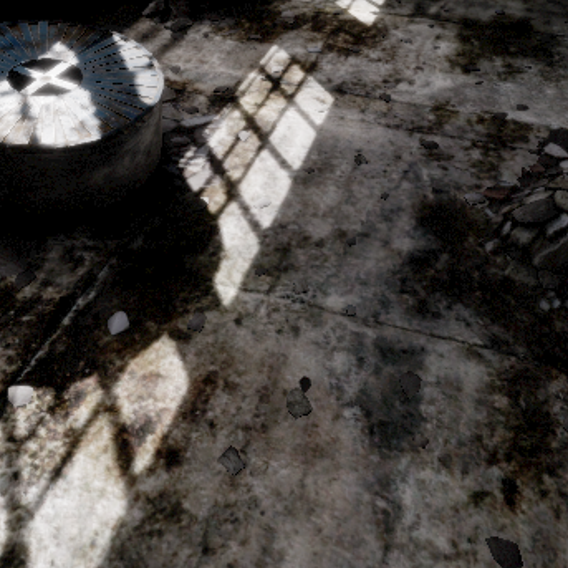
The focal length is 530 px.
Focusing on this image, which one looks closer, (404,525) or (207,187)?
(404,525)

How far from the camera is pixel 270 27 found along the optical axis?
774 cm

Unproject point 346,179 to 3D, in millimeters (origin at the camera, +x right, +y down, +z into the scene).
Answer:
(650, -1088, 5319)

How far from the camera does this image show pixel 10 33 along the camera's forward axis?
500cm

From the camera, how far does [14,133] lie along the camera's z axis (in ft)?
13.8

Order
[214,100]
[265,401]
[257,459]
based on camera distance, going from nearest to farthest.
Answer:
[257,459] < [265,401] < [214,100]

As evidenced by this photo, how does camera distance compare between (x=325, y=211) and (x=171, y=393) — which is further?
(x=325, y=211)

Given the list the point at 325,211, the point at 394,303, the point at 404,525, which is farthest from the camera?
the point at 325,211

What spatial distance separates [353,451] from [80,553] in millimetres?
1655

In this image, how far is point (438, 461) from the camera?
3513 millimetres

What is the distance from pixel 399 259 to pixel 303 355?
128 centimetres

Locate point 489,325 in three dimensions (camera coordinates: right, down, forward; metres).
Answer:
(1.60, 0.30, 4.15)

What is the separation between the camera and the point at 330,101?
6.30 metres

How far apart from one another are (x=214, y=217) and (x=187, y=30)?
429cm

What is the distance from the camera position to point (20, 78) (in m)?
4.86

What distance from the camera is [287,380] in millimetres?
3892

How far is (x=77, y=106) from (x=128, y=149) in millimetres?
559

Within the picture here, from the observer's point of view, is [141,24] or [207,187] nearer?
[207,187]

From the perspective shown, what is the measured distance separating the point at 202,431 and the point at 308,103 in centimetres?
419

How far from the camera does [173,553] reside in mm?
3232

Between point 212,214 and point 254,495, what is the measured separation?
8.34ft

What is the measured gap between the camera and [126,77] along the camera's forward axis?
4.89 m

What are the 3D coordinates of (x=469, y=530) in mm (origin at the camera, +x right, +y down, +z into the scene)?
(1074, 1388, 3262)
